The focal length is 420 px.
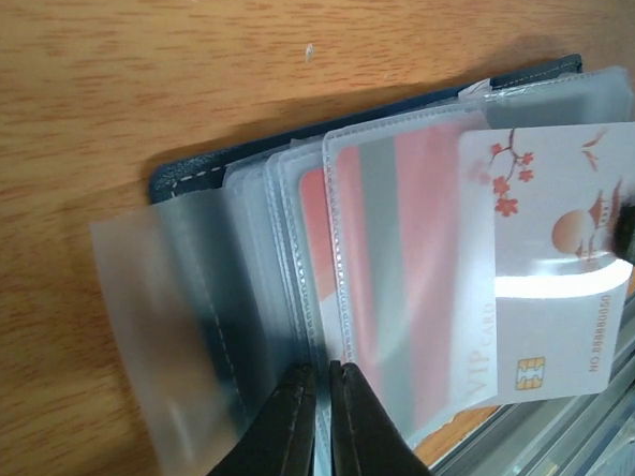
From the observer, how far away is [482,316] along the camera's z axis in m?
0.121

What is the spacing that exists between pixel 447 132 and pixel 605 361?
0.297 feet

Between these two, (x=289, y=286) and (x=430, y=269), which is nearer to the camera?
(x=289, y=286)

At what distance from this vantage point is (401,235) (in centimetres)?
9.8

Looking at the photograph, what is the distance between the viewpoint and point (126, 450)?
0.269 feet

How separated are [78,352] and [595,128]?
0.414 ft

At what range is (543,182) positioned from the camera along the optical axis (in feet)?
0.358

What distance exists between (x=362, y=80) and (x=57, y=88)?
2.49 inches

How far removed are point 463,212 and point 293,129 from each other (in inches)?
1.98

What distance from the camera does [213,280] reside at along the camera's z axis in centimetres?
8.2

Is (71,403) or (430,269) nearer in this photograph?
(71,403)

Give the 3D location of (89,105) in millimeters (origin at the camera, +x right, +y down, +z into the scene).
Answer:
(-37, -21, 67)

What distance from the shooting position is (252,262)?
3.21 inches

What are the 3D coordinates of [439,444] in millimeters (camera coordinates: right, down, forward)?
(45, 76, 154)

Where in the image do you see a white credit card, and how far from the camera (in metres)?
(565, 253), 0.115 metres

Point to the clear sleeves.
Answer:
(293, 253)

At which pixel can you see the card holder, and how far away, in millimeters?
(186, 179), 77 millimeters

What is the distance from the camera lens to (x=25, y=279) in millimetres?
67

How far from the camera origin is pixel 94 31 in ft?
0.215

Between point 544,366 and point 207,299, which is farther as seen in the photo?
point 544,366
